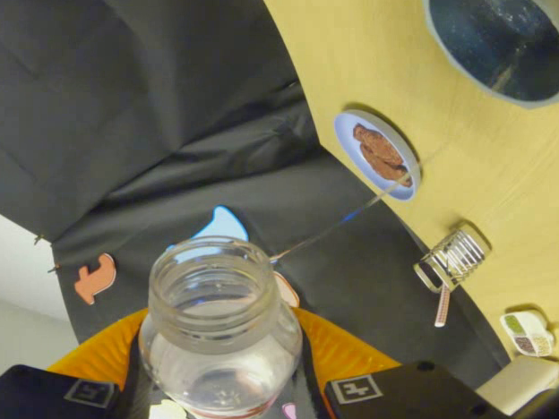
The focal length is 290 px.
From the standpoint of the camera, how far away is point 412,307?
654mm

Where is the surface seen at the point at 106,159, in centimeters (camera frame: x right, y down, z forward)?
(-66.5, -22.0, 98.2)

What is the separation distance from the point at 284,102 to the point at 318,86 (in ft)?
1.513

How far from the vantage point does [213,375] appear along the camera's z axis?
3.69 inches

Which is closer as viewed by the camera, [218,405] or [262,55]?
[218,405]

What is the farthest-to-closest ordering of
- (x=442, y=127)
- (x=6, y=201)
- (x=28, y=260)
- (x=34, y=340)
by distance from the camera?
(x=34, y=340), (x=28, y=260), (x=6, y=201), (x=442, y=127)

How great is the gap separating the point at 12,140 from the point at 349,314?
1.270 m

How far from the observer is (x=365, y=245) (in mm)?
752

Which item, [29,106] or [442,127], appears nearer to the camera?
[442,127]

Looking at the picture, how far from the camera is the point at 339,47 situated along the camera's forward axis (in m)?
0.389

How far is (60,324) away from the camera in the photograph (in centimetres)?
208.0

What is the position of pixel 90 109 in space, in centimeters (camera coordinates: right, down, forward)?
(-61.0, -38.1, 77.1)

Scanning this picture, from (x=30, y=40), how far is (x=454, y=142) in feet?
3.224

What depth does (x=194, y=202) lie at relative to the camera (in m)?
0.988

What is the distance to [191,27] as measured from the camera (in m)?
0.665

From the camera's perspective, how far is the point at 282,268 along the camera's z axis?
2.632 ft

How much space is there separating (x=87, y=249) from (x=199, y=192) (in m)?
0.715

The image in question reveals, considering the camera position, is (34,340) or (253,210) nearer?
(253,210)

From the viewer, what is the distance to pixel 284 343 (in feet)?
0.338

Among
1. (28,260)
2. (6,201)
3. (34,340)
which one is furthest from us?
(34,340)

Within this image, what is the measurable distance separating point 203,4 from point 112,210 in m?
1.029

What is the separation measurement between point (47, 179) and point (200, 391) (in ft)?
4.194

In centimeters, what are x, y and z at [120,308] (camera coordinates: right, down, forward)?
(-59.8, 45.7, 96.4)
